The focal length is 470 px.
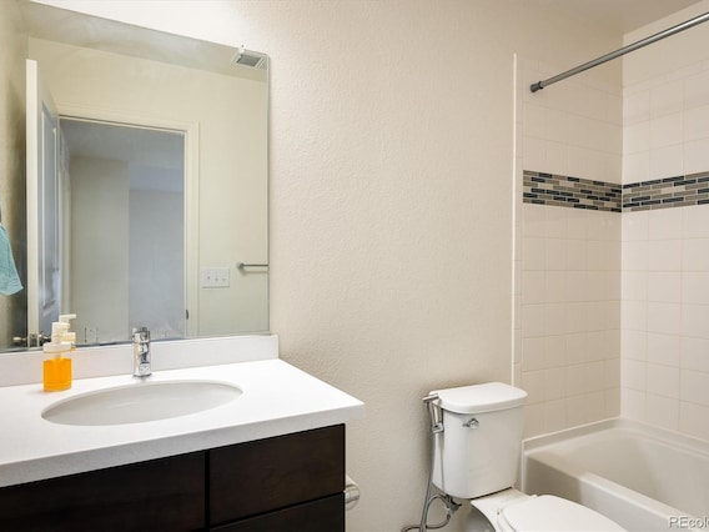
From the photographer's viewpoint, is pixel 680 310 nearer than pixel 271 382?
No

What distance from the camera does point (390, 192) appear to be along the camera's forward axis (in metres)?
1.76

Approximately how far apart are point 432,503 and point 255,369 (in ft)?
3.24

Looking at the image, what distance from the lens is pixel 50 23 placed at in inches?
49.2

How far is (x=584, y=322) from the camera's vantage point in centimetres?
230

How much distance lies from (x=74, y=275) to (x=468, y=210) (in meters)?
1.42

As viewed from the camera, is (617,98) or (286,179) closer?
(286,179)

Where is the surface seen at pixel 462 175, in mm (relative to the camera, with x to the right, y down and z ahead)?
(439, -369, 1930)

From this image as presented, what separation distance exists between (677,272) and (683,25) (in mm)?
1136

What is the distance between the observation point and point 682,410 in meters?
2.19

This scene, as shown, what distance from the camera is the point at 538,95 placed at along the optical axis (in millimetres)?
2130

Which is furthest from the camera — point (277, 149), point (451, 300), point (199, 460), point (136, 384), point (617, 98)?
point (617, 98)

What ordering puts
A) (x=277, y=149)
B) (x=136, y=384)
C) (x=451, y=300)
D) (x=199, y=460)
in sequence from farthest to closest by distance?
1. (x=451, y=300)
2. (x=277, y=149)
3. (x=136, y=384)
4. (x=199, y=460)

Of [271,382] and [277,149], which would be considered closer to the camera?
[271,382]

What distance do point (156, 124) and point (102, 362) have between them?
69 centimetres

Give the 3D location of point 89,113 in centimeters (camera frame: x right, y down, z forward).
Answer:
(-73, -42, 129)

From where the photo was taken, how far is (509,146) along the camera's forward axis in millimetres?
2062

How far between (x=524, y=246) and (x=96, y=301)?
1680 mm

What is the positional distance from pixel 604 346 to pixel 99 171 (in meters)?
2.33

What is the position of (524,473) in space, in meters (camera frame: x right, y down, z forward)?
(0.74, 0.91, 2.07)

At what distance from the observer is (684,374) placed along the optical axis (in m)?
2.19

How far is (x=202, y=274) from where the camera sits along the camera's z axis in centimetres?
144

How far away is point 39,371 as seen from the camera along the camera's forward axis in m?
1.20
